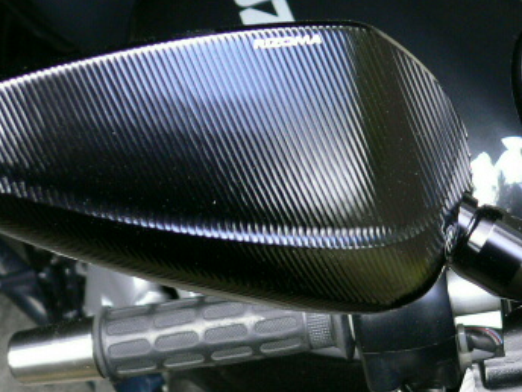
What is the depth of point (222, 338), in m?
0.484
